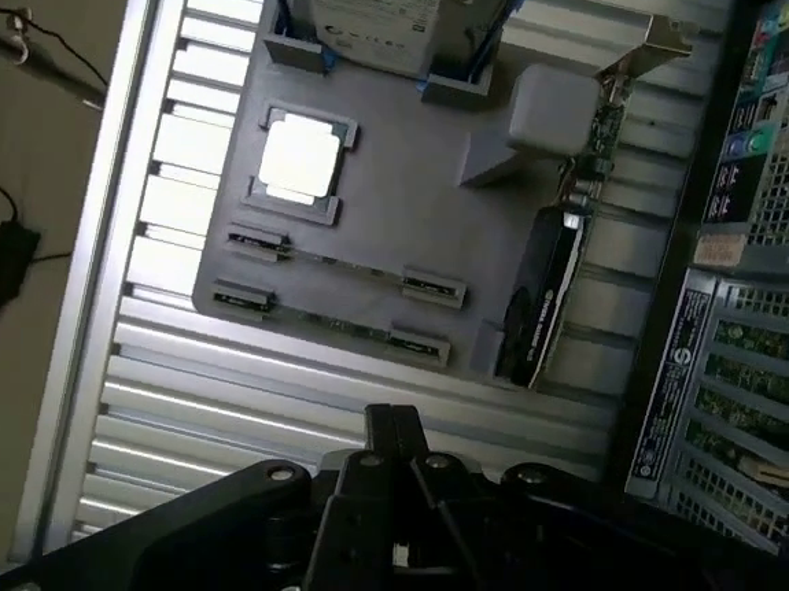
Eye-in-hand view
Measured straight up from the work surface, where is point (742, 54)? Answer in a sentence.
Its height is 0.9 inches.
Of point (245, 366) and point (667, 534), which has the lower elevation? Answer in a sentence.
Point (245, 366) is lower.
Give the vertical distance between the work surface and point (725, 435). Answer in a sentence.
It's 2.3 inches up.
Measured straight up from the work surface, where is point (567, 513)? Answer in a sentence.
Its height is 9.8 inches.
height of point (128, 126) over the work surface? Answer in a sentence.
Its height is 0.0 inches.
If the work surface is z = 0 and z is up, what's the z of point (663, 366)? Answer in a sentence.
Its height is 0.7 inches.
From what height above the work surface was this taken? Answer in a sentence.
The camera is at 13.4 inches.
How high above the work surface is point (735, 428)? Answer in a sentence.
It's 2.5 inches up.
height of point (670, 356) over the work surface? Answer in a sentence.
Its height is 0.7 inches.
